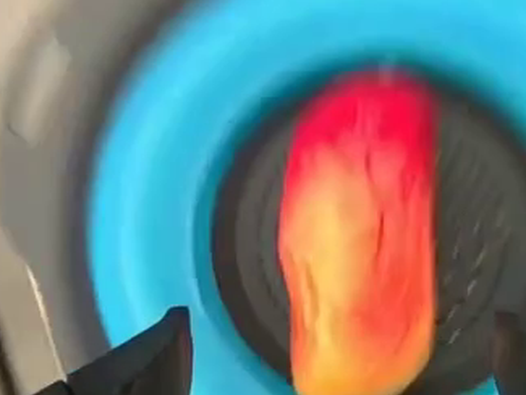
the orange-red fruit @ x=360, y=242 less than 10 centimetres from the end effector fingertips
Yep
